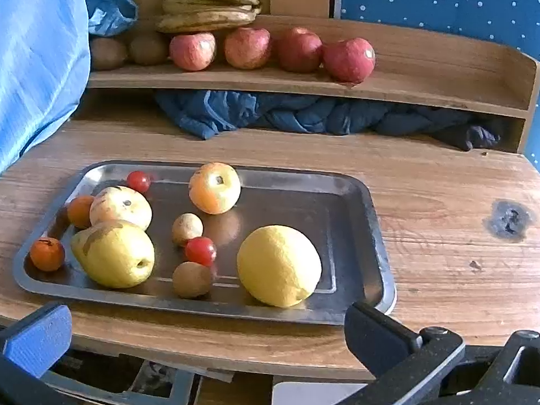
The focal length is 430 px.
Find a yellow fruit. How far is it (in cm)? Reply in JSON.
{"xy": [280, 269], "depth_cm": 27.6}
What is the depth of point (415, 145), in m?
0.51
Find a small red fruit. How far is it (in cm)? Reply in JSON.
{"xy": [201, 249], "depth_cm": 33.4}
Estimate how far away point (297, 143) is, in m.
0.52
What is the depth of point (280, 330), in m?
0.28
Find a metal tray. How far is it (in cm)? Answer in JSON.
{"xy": [330, 208], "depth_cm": 40.3}
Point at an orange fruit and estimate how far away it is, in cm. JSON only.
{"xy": [47, 251], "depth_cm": 32.5}
